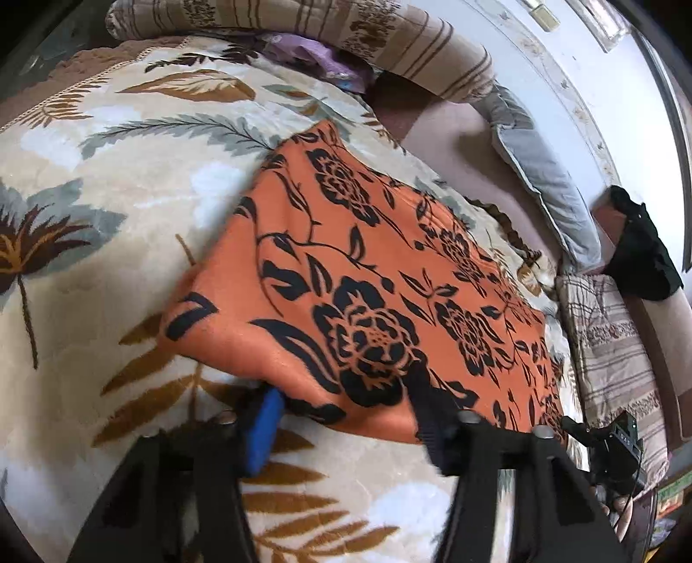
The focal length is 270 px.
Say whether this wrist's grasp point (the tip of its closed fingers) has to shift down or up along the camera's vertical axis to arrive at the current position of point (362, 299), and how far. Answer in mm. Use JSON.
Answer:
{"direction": "up", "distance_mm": 34}

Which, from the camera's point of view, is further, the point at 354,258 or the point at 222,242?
the point at 354,258

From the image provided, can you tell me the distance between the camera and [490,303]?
9.69 inches

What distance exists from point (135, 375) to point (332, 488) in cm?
10.4

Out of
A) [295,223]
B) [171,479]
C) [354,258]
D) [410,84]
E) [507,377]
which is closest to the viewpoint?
[171,479]

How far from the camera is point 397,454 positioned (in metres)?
0.136

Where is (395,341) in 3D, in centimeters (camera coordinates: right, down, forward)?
(2.8, 2.4, 14.4)

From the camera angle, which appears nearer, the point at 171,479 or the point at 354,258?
the point at 171,479

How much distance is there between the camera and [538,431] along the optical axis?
0.062 metres

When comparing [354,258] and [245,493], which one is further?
[354,258]

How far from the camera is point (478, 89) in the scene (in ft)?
0.982

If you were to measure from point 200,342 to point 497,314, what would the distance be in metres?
0.264

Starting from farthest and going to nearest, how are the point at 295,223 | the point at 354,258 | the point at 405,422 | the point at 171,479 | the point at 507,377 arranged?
the point at 507,377 → the point at 354,258 → the point at 295,223 → the point at 405,422 → the point at 171,479

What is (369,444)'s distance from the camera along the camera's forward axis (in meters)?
0.130

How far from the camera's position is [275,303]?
106mm

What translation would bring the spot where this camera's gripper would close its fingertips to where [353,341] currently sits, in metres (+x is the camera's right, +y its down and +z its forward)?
(0.004, -0.013, 0.000)

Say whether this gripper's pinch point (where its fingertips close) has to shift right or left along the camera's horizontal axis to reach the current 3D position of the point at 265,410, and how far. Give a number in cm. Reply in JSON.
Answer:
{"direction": "left", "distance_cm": 2.7}

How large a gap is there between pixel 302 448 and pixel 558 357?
1.966ft

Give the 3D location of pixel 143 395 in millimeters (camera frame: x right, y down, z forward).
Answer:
(-82, 40, 80)

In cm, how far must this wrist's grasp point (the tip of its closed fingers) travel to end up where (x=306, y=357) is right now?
3.3

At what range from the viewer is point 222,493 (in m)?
0.045

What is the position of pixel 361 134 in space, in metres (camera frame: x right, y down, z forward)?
(0.026, -0.259, 0.365)

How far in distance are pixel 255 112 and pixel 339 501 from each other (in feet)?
1.140

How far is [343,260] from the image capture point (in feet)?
0.514

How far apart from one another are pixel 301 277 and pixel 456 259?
0.220m

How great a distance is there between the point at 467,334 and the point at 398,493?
0.131 meters

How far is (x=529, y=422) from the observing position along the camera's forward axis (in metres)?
0.187
